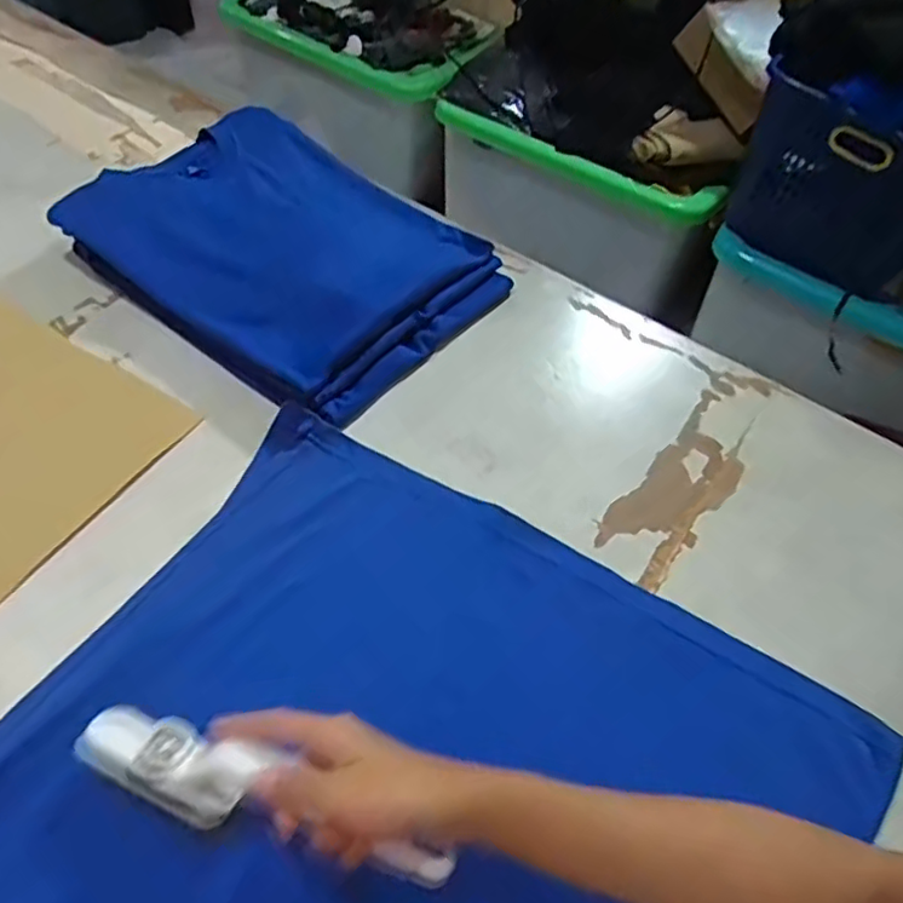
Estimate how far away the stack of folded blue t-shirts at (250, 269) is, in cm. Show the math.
Edges: (105, 169), (400, 381)
Physical span ≈ 35.9 cm
Span in pixels = √((400 - 105)² + (381 - 169)²) = 363 px
Focal length ≈ 710 px
Depth = focal length · physical span / span in pixels = 710 · 35.9 / 363 = 70.2 cm
